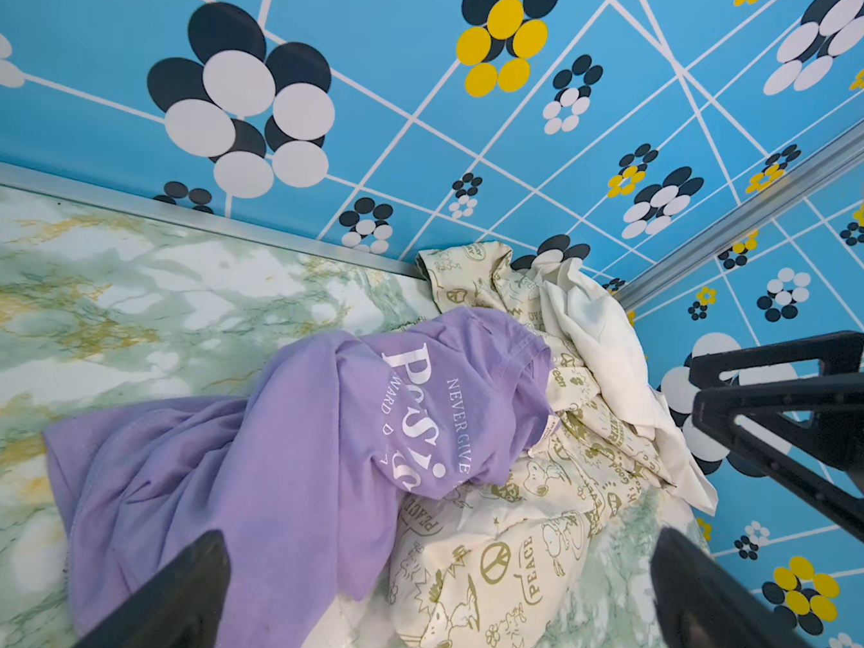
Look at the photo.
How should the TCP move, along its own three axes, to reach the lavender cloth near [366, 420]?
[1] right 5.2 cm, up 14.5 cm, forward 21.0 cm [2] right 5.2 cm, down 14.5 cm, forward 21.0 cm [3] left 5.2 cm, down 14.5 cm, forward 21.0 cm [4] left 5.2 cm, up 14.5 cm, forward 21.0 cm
3

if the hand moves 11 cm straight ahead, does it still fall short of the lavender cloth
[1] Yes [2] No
1

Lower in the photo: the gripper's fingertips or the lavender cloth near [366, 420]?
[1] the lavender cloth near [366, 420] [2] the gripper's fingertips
2

